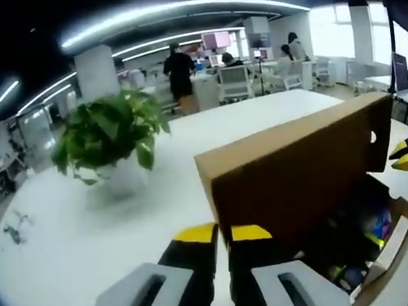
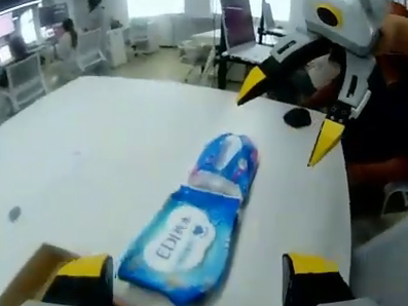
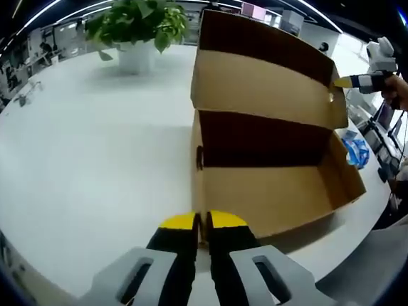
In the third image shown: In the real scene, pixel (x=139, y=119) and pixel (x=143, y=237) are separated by 0.2 m, point to point.
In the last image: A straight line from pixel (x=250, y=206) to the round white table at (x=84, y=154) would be 0.3 m long.
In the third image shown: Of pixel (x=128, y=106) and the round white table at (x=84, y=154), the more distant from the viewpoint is pixel (x=128, y=106).
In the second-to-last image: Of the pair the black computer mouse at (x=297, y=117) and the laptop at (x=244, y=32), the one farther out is the laptop.
